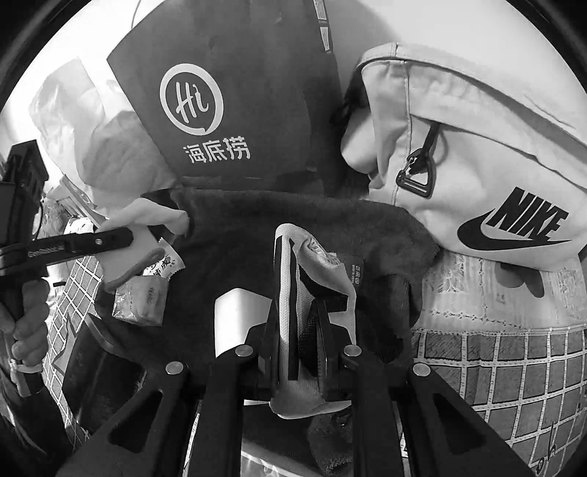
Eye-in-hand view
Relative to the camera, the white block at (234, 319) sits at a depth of 5.4 inches.
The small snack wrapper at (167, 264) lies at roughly 9.5 inches from the camera.
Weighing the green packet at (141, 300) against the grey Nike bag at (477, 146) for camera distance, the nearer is the grey Nike bag.
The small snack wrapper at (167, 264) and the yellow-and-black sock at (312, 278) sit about 7.9 inches from each other.
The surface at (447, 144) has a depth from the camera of 5.0 inches.
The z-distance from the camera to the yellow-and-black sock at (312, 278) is 5.2 inches.
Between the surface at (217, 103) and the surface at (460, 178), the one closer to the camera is the surface at (460, 178).
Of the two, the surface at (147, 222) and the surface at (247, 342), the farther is the surface at (147, 222).
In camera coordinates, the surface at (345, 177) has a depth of 10.7 inches.
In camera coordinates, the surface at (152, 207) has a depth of 7.3 inches.
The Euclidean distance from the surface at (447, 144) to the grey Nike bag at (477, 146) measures 1.0 inches.
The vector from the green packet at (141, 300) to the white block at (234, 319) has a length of 5.5 inches.
